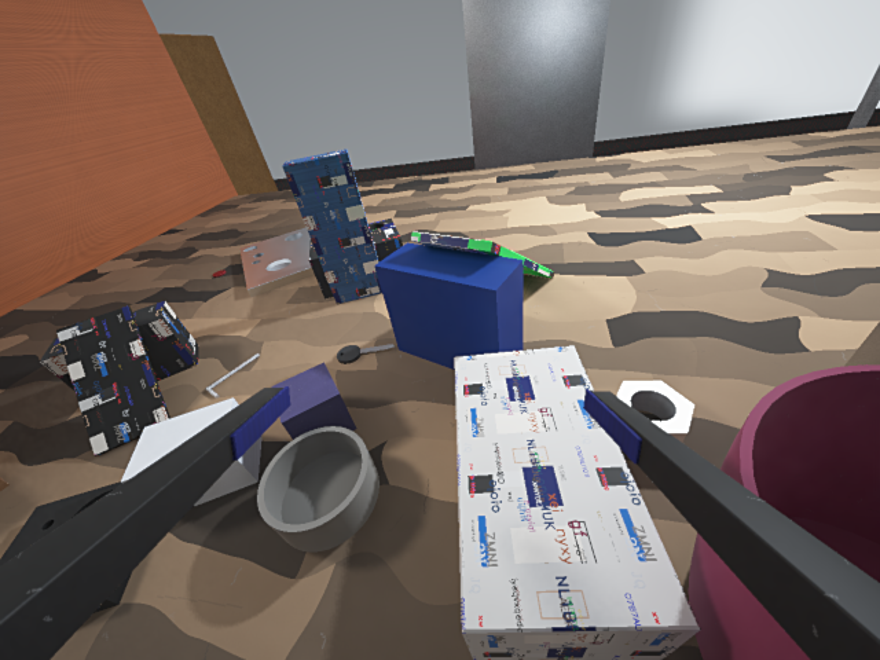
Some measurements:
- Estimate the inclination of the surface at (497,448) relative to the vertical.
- 90 degrees
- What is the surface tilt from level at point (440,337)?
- 90 degrees
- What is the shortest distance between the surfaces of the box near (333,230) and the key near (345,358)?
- 8.6 cm
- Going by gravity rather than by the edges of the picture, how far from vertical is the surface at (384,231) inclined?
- 86 degrees
